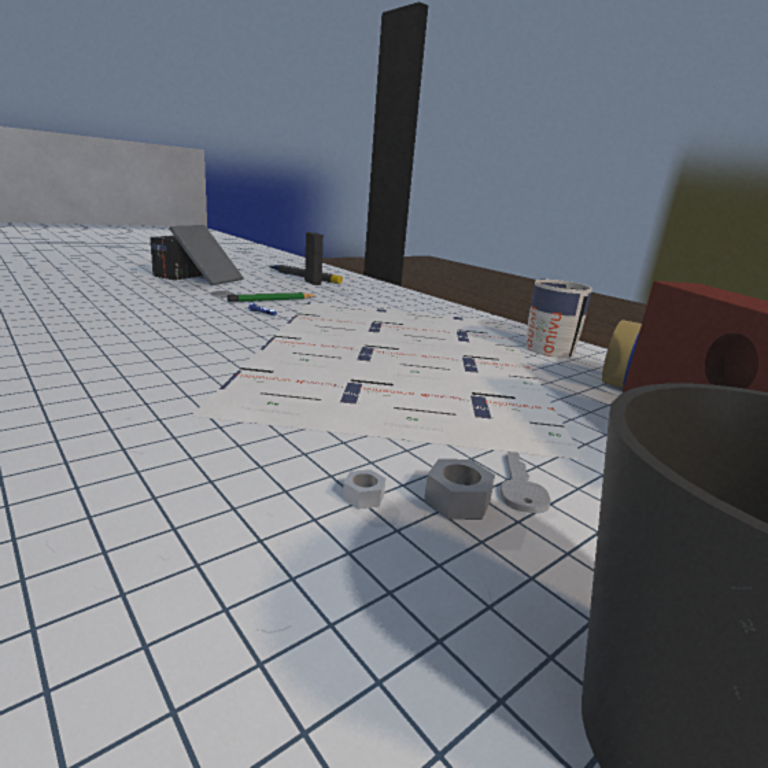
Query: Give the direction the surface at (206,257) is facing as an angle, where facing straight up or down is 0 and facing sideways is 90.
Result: About 44°
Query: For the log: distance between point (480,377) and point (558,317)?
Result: About 10 cm
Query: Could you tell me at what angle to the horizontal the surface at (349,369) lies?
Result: About 0°
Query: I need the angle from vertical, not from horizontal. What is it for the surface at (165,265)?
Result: About 0°
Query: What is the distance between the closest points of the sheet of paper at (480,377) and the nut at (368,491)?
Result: About 5 cm
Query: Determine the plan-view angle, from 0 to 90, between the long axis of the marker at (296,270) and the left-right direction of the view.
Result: About 30°
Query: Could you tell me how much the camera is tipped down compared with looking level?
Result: About 21°
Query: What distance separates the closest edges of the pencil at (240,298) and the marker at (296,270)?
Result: About 9 cm
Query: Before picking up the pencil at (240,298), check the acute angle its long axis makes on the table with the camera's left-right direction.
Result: About 32°
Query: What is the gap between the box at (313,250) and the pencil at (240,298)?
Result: About 8 cm
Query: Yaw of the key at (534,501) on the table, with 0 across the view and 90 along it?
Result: About 83°
